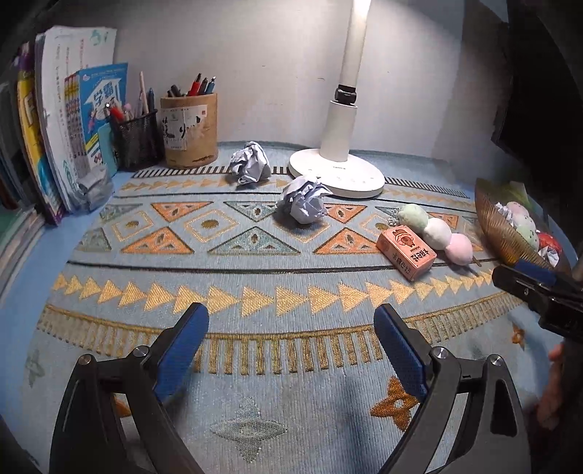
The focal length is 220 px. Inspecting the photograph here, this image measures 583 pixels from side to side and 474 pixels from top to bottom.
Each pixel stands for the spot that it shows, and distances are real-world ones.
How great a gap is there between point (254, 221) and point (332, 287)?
0.365 feet

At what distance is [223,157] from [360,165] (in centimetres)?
24.3

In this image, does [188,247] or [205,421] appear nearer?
[205,421]

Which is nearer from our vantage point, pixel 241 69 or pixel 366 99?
pixel 241 69

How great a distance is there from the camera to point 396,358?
0.270 feet

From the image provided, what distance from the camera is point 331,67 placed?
1.009 ft

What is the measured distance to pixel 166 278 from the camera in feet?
0.568

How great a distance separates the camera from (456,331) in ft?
0.509

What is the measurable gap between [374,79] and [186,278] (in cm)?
45.1

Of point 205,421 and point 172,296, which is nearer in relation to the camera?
point 205,421

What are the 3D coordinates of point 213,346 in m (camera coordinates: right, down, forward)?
(-0.052, 0.071, 0.137)

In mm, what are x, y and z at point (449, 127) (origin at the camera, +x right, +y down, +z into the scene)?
(385, -278, 379)

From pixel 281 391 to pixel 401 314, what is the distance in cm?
11.8

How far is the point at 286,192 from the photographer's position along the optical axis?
22.4 cm

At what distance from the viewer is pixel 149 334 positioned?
0.133 m

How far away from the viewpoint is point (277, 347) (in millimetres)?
143

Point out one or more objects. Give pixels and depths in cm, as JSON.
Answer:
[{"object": "patterned mat", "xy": [254, 291], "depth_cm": 17.6}]

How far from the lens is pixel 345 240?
235 millimetres
